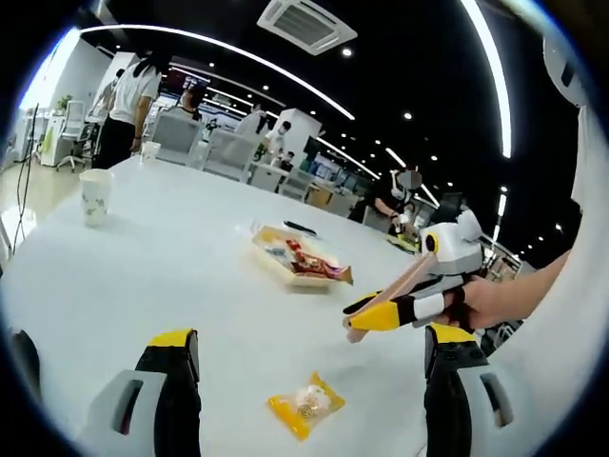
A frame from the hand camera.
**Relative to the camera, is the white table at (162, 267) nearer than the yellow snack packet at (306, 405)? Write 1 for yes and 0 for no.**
0

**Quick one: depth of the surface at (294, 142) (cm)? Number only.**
501.3

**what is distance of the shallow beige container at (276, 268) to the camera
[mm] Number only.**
352

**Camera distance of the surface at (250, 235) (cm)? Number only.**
46.9

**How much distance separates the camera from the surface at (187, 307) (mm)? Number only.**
200

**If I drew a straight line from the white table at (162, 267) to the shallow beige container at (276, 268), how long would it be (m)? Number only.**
0.195

